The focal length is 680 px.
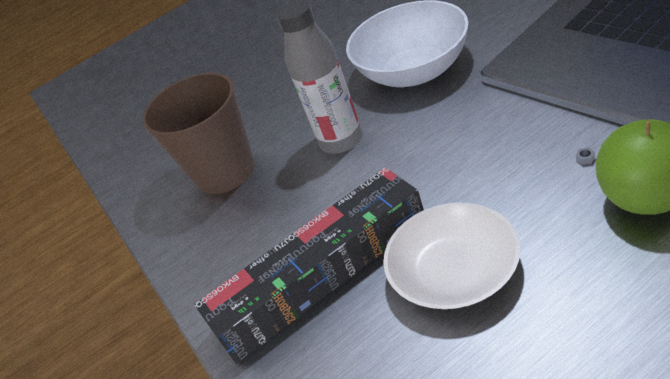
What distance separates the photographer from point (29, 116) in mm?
2564

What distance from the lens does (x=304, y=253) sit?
1.710 ft

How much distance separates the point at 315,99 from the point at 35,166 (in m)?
1.954

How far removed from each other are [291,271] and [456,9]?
34.7cm

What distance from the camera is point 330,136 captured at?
0.641 m

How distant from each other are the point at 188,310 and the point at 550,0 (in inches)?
19.66

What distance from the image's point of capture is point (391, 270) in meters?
0.510

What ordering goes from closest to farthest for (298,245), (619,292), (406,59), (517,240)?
(619,292)
(517,240)
(298,245)
(406,59)

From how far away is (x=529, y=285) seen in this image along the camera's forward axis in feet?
1.594

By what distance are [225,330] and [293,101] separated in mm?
322

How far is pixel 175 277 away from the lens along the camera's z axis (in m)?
0.598

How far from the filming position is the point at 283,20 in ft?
1.864

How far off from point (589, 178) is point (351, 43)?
0.291 m

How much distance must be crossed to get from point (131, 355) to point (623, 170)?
52.96 inches

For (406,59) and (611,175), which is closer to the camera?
(611,175)

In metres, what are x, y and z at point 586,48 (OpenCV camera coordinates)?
(0.237, -0.133, 0.640)

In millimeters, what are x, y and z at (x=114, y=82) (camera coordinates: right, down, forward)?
(-290, -141, 895)

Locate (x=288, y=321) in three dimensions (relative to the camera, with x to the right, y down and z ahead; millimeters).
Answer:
(-36, 102, 522)

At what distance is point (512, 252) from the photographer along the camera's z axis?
0.492m

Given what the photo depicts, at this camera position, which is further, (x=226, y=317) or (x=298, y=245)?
(x=298, y=245)

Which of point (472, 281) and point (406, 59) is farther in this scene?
point (406, 59)

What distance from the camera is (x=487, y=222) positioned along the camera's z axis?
0.522m

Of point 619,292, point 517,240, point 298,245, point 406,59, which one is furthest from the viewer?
point 406,59
